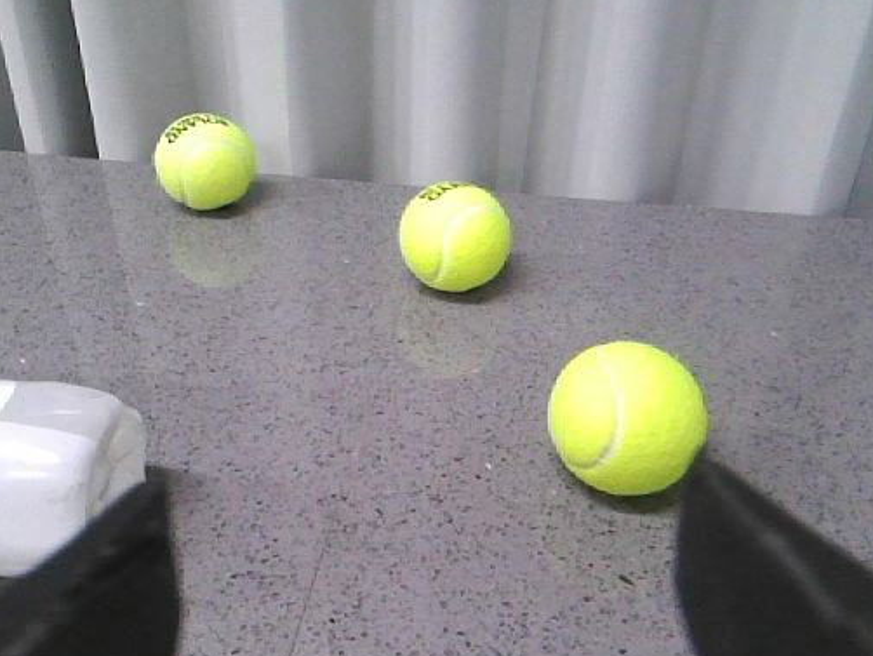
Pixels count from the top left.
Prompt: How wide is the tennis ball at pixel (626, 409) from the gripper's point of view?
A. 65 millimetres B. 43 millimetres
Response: A

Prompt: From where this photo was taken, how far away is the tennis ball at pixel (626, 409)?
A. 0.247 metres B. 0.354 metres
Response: B

